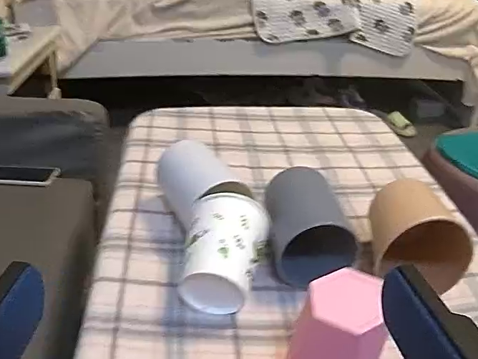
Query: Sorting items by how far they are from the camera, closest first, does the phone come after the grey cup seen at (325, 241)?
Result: yes
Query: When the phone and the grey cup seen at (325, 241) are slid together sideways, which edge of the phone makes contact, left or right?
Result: right
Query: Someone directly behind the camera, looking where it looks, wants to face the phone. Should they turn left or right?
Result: left
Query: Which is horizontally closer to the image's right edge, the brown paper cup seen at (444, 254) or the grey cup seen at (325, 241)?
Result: the brown paper cup
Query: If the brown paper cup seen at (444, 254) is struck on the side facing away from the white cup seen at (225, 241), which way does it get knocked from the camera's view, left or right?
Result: left
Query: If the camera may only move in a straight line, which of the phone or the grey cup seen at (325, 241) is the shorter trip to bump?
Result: the grey cup
